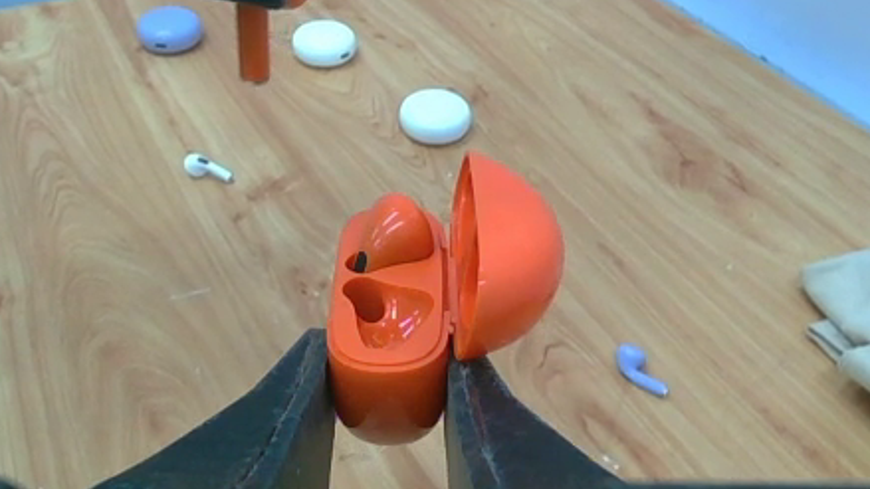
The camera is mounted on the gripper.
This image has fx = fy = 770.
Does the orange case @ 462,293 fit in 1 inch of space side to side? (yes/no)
No
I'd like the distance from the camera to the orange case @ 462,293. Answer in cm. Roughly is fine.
13 centimeters from the camera.
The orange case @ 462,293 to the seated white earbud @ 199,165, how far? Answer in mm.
Looks like 398 millimeters.
